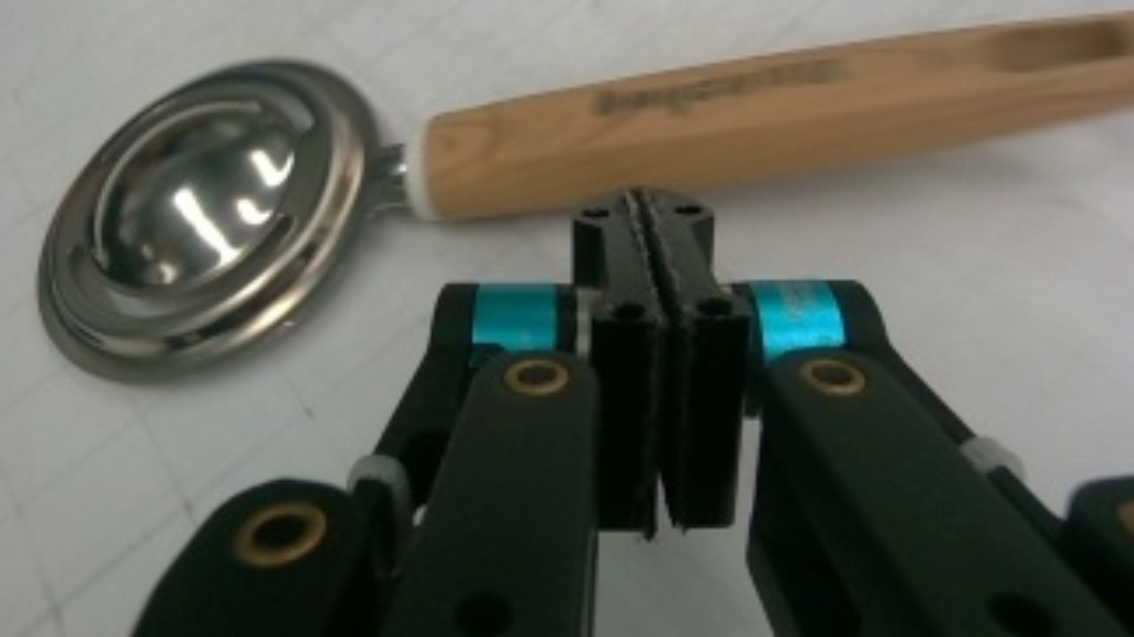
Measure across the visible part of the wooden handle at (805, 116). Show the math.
Physical size ~ 1.9 cm
Edge pixels: (796, 55), (814, 169)
Size in the image = sqrt((814 - 796)**2 + (169 - 55)**2) = 115 px
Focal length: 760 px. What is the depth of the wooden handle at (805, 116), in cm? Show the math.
Depth = focal length * physical size / size in the image = 760 * 1.9 / 115 = 12.6 cm
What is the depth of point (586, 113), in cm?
12.8
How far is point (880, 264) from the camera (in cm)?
12.8
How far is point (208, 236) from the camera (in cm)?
14.5
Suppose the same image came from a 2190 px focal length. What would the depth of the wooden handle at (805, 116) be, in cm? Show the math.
Depth = focal length * physical size / size in the image = 2190 * 1.9 / 115 = 36.2 cm
